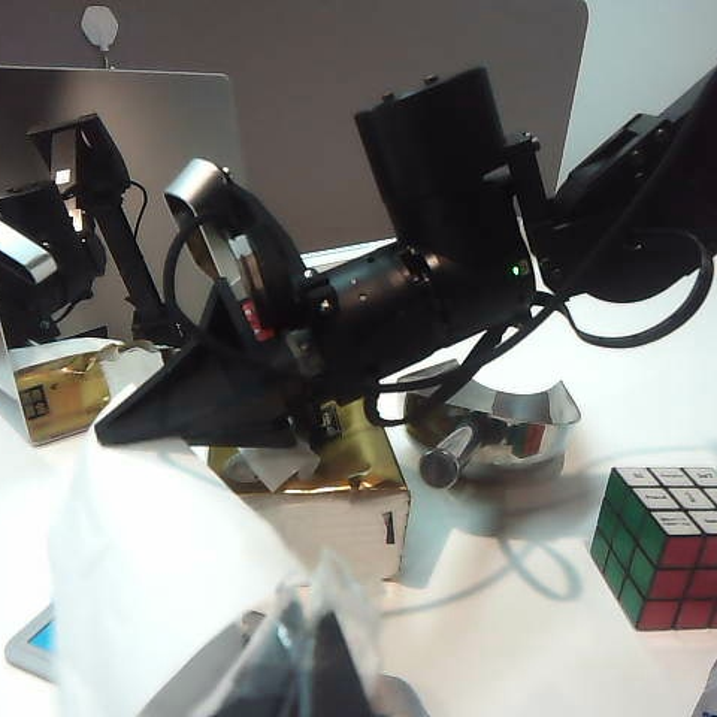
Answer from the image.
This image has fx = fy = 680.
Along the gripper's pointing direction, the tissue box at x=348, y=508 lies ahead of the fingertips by 18.4 centimeters.
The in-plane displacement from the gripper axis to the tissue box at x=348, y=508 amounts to 0.4 centimeters left and 14.0 centimeters down.
